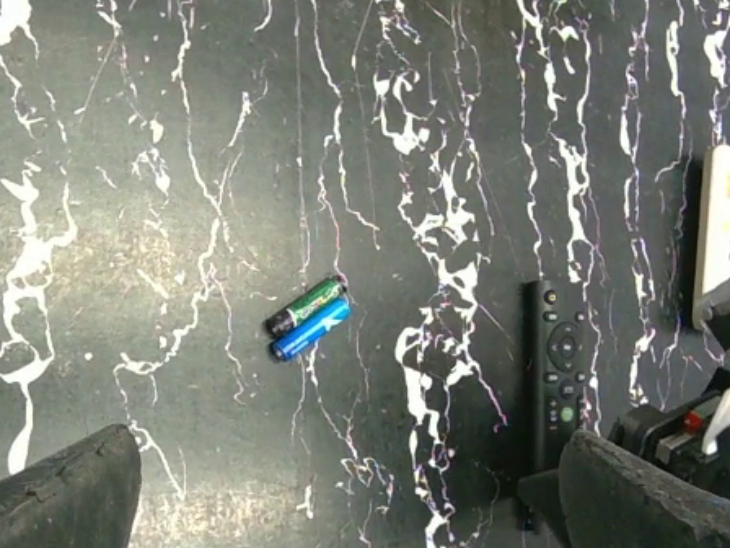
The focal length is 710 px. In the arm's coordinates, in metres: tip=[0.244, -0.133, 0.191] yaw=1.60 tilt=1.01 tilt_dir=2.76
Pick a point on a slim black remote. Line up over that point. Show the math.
Slim black remote: at (556, 312)
Where the gripper would land: (126, 406)
Offset right in the image ≈ 0.244 m
Offset up in the image ≈ 0.049 m
Image right, in the arm's axes = (cos(yaw), sin(yaw)) = (cos(1.60), sin(1.60)) = (-0.029, 1.000)
Image up, in the arm's axes = (-sin(yaw), cos(yaw)) = (-1.000, -0.029)
Move = offset right × image right + offset up × image up = 0.244 × (-0.029, 1.000) + 0.049 × (-1.000, -0.029) = (-0.056, 0.243) m
New position = tip + move = (0.244, -0.133) + (-0.056, 0.243) = (0.188, 0.110) m
Length of the move = √((-0.056)² + 0.243²) = 0.249 m
Lined up to begin with (within 0.02 m)? 0.249 ≥ 0.02, so no
